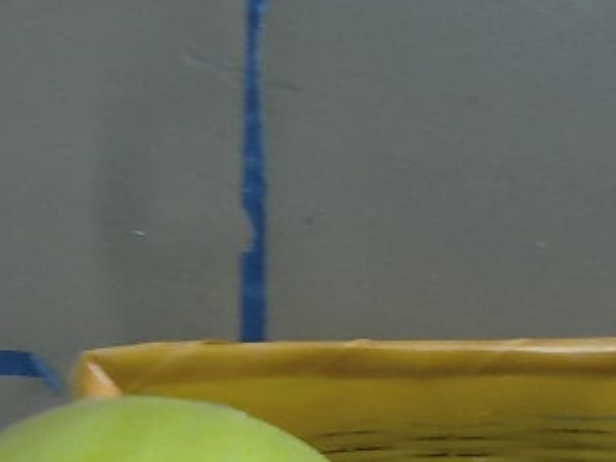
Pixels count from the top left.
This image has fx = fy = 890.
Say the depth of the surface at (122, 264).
13.6 in

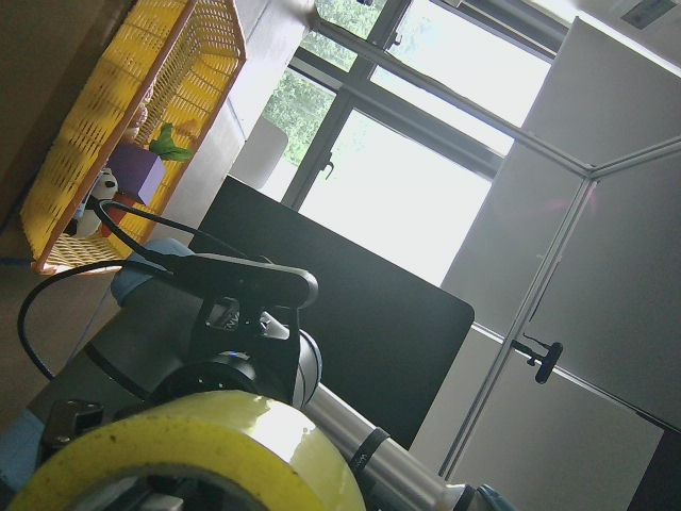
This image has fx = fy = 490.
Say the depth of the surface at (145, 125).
28.4 in

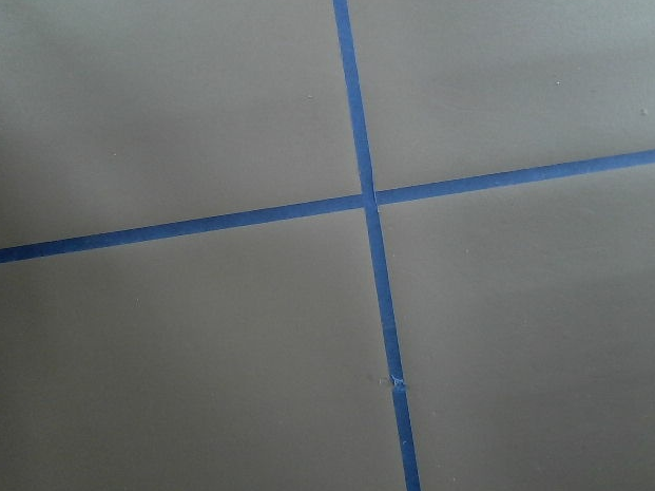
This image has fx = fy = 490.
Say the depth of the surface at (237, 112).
13.7 in

